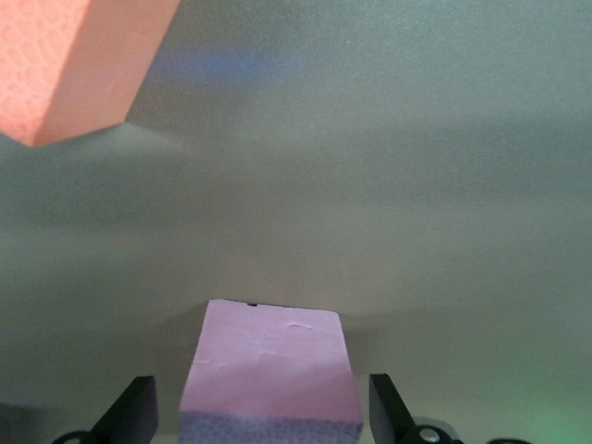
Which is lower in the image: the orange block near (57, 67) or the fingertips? The fingertips
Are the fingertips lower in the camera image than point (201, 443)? No
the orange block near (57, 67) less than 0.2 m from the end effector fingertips Yes
